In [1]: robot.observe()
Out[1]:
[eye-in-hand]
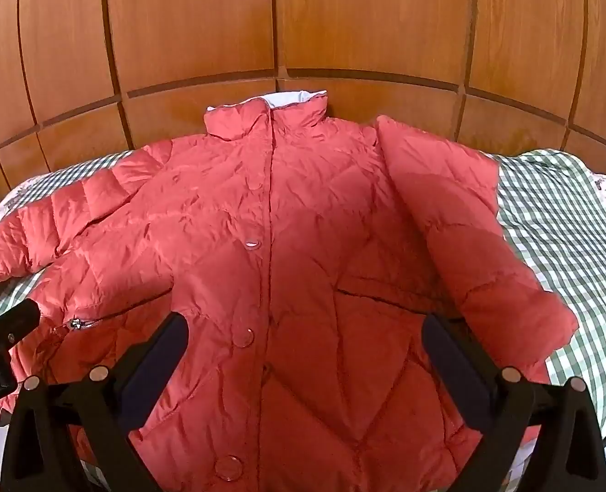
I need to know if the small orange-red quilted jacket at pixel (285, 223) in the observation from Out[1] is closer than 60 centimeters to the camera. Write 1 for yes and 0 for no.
1

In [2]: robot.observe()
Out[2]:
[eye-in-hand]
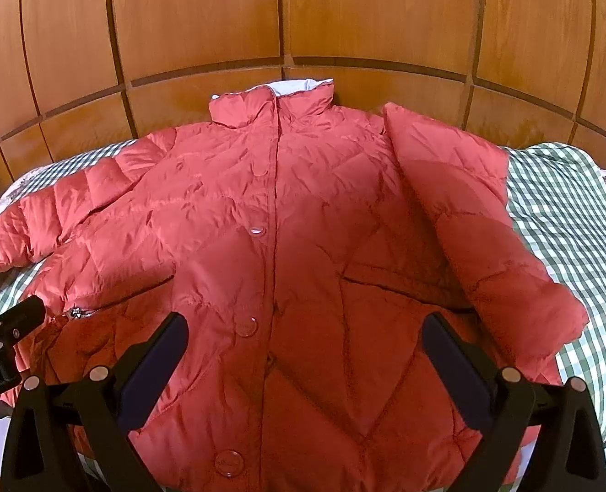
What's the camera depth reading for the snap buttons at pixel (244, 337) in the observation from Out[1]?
19.0 centimeters

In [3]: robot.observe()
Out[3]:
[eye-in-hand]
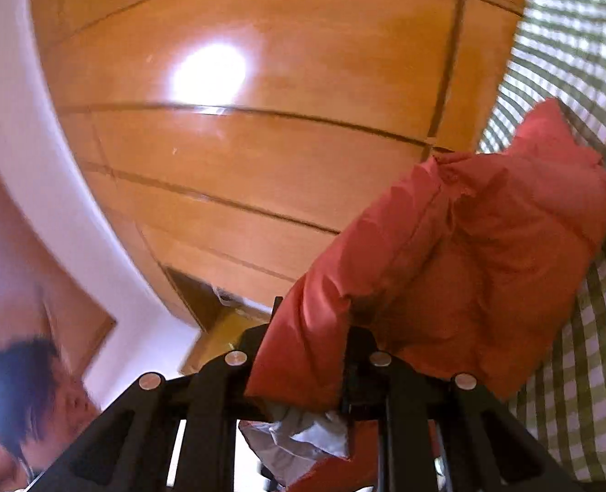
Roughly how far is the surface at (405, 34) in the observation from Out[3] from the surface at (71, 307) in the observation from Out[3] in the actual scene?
288.3 centimeters

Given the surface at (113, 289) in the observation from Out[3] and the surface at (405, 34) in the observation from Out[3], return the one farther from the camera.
the surface at (113, 289) in the observation from Out[3]

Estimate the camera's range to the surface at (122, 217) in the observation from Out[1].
31.3 centimeters

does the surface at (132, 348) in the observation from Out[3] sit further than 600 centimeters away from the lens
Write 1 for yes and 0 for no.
0

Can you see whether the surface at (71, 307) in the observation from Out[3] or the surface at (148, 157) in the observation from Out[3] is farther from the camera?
the surface at (71, 307) in the observation from Out[3]

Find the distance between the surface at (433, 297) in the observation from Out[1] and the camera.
20.7 centimeters

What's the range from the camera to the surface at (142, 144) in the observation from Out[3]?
92.0 centimeters

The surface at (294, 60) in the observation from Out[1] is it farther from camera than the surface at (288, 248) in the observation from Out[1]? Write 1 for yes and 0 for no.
1

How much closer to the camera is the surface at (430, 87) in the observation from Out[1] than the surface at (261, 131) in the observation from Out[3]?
25.4 centimeters

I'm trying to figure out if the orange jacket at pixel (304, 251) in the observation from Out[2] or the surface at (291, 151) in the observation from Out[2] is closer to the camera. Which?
the orange jacket at pixel (304, 251) in the observation from Out[2]

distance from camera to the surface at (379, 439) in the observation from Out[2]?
11.7 centimeters

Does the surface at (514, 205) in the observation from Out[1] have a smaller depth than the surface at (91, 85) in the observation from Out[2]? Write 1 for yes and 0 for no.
1

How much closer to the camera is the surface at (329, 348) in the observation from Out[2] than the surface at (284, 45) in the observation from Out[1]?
26.6 centimeters

